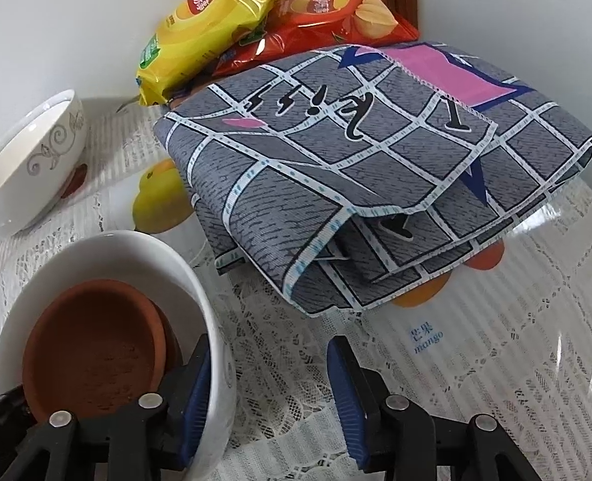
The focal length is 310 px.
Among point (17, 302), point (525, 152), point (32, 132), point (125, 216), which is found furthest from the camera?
point (32, 132)

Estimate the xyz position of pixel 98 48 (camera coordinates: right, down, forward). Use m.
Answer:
(-0.233, -0.244, 0.266)

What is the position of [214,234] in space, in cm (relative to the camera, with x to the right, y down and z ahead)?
(-4.0, -0.3, 15.0)

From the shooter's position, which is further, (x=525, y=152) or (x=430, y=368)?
(x=525, y=152)

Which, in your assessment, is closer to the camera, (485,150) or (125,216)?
(485,150)

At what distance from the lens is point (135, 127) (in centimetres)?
27.8

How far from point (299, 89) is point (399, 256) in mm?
125

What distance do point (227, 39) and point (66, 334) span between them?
10.20 inches

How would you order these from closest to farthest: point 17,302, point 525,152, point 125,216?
point 17,302 < point 525,152 < point 125,216

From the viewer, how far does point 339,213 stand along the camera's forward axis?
9.1 cm

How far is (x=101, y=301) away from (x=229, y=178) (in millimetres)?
75

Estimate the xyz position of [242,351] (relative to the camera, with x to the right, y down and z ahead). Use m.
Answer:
(-0.025, 0.053, 0.138)

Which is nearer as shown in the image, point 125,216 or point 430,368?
point 430,368

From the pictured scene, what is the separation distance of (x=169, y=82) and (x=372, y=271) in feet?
0.839

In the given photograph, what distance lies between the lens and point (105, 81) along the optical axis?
30.3cm

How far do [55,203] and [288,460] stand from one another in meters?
0.296

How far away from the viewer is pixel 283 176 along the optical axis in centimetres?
10.8

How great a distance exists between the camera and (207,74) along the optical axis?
0.898ft

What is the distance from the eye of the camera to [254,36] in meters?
0.249

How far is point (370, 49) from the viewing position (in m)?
0.193

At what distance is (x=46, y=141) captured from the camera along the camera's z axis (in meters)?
0.182

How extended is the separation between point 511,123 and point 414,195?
106 mm

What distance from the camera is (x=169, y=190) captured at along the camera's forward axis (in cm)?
20.3
